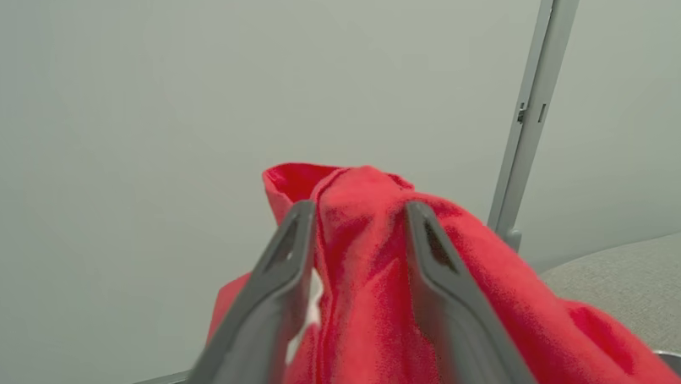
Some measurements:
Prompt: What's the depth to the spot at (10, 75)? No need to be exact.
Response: 40 cm

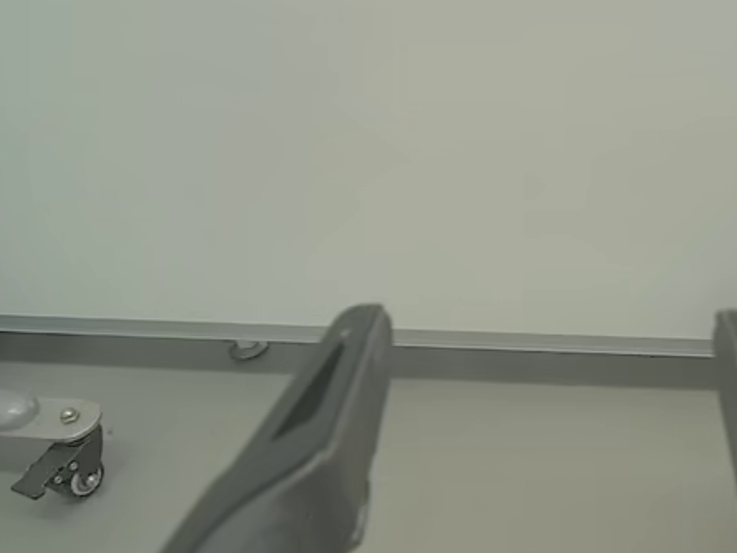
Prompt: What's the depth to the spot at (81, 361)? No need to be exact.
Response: 89 cm

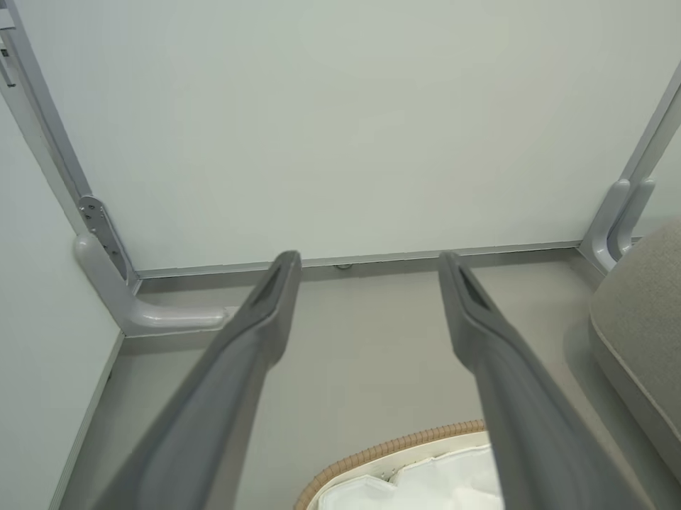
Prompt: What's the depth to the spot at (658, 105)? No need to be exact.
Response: 55 cm

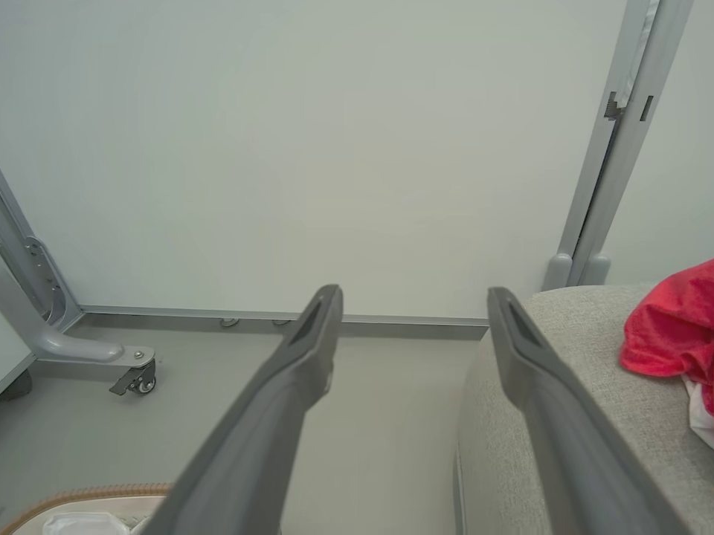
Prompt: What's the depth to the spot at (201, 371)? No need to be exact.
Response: 72 cm

